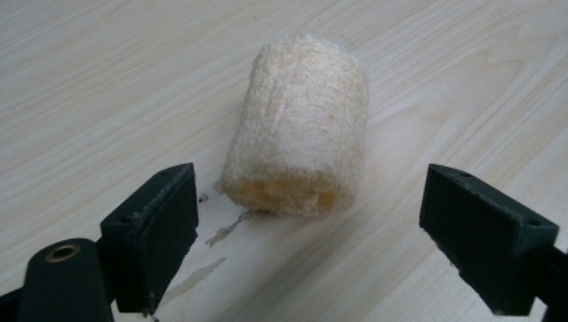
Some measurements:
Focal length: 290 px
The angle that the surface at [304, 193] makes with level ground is 88 degrees.
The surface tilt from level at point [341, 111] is 32 degrees.
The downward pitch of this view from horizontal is 63 degrees.
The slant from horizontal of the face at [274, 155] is 15 degrees.
